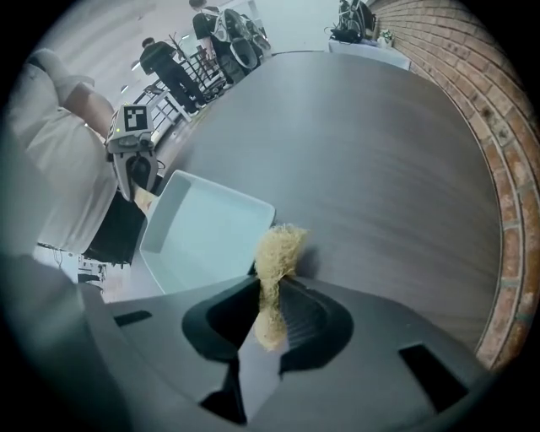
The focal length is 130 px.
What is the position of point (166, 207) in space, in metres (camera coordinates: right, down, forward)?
(-0.176, -0.011, 0.188)

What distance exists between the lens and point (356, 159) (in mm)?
147

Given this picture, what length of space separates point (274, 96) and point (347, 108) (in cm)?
16.5

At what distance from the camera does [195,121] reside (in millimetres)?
1814

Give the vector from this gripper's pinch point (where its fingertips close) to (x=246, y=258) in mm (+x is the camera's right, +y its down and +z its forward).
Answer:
(-19, 2, 43)

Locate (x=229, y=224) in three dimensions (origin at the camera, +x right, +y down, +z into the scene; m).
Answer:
(-0.052, 0.016, 0.169)

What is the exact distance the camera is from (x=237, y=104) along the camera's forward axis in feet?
0.88

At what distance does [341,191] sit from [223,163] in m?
0.19

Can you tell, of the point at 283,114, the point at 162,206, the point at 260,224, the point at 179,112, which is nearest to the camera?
the point at 260,224

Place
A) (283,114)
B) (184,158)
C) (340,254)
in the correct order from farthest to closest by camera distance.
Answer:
1. (184,158)
2. (283,114)
3. (340,254)

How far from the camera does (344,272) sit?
11.8 centimetres

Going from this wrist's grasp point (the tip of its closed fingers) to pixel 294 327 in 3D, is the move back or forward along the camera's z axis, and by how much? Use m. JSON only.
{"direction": "back", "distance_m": 0.024}

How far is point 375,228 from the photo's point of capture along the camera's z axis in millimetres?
120

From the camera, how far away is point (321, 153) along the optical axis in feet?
0.54

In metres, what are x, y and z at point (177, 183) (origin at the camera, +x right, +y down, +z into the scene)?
(-0.159, -0.052, 0.194)

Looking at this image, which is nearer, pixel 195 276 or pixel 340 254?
pixel 340 254

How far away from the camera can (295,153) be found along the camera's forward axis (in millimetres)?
174

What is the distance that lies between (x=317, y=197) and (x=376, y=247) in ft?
0.29

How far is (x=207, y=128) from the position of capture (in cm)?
26.7

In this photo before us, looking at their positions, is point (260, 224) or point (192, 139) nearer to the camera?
point (260, 224)

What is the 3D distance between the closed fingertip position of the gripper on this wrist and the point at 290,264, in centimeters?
2.8

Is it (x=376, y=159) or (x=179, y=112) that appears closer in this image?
(x=376, y=159)

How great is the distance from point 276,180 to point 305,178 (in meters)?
0.04

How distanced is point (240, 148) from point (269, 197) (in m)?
0.11

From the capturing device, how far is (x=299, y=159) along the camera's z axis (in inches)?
6.69

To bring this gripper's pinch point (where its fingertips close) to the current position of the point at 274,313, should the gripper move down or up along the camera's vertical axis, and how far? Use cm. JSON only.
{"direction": "down", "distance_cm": 4.3}

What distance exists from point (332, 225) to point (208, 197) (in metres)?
0.18
